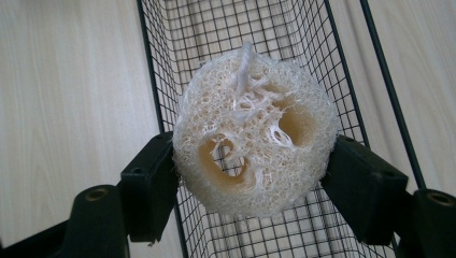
How wide do my fingers need to spread to hold the loofah, in centimeters? Leave out the unit. 4.9
please estimate depth for the loofah
I need it in centimeters. Leave out the unit. 6.9
